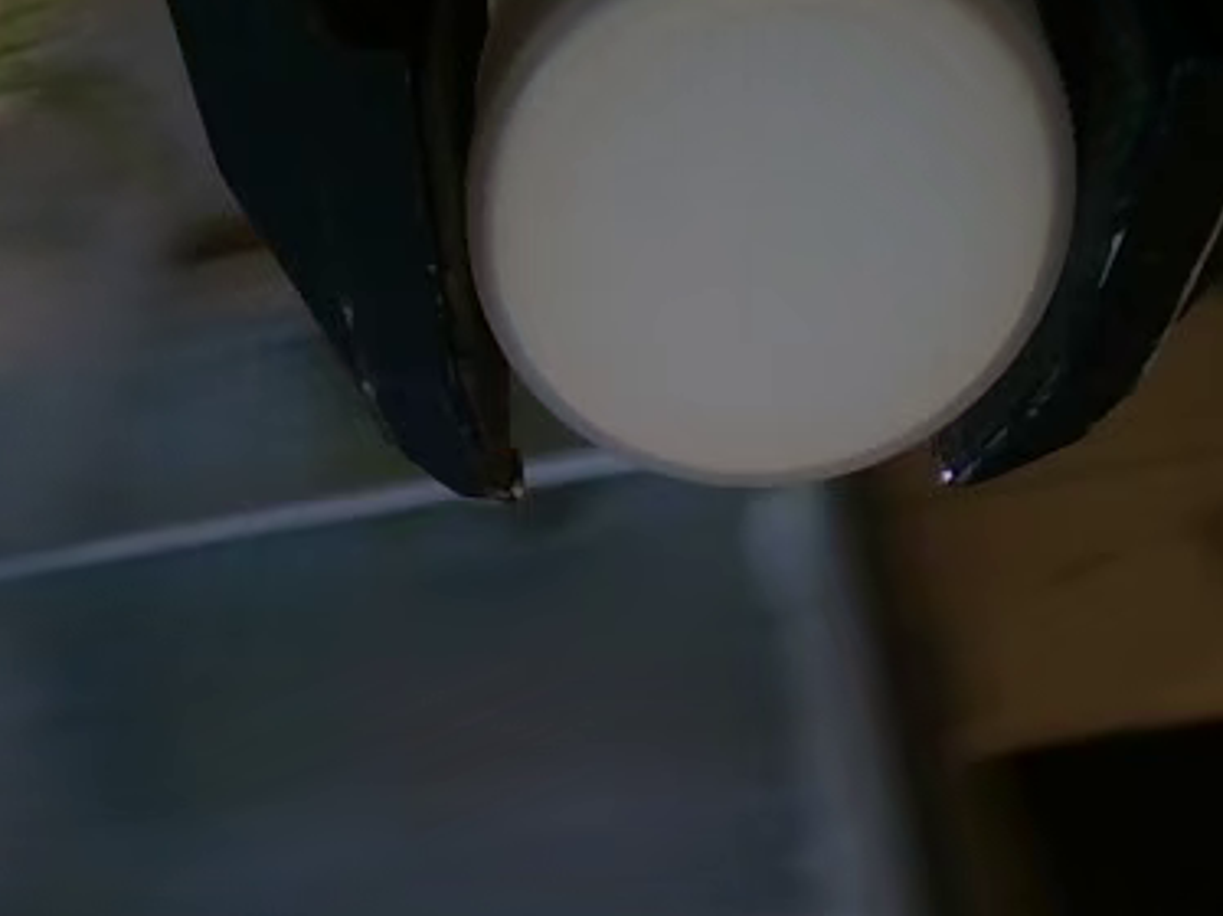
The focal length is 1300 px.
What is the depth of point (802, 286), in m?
0.08
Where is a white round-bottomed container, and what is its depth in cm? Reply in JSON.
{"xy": [770, 165], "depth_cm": 7.2}
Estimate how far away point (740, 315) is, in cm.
7.8
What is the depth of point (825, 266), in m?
0.08
